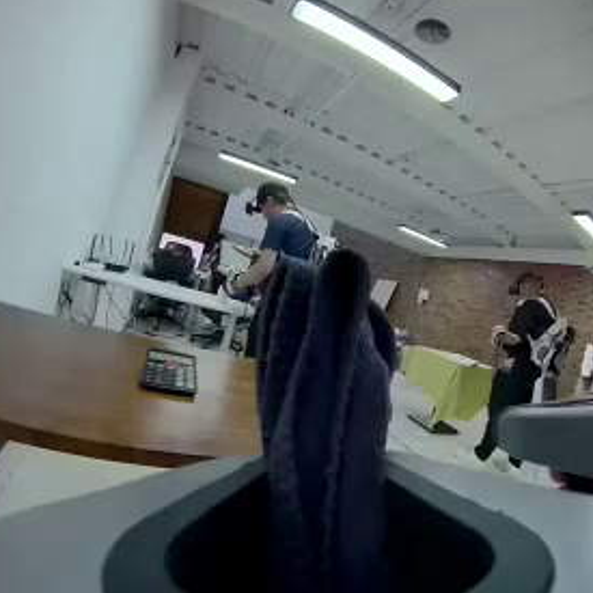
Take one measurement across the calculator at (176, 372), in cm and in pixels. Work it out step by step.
Actual size ≈ 11.5 cm
Endpoints: (142, 368), (198, 376)
Size in pixels = √((198 - 142)² + (376 - 368)²) = 57 px
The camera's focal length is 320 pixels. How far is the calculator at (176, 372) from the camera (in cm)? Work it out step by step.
Depth = focal length × actual size / size in pixels = 320 × 11.5 / 57 = 64.6 cm
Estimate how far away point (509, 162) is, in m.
2.756
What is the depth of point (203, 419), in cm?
52.7
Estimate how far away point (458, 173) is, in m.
3.430
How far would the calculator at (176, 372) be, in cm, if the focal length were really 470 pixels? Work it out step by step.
Depth = focal length × actual size / size in pixels = 470 × 11.5 / 57 = 94.8 cm
